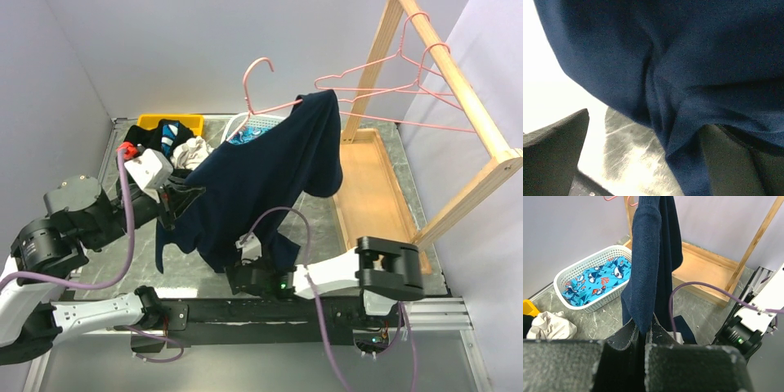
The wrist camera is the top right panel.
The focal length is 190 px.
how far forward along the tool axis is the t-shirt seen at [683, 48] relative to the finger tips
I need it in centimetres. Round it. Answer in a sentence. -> To be level with the t-shirt seen at [683, 48], the gripper must still advance 3 centimetres.
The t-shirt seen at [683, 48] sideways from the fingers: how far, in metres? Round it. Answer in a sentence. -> To line the gripper up with the t-shirt seen at [683, 48], it needs to move 0.03 metres right.
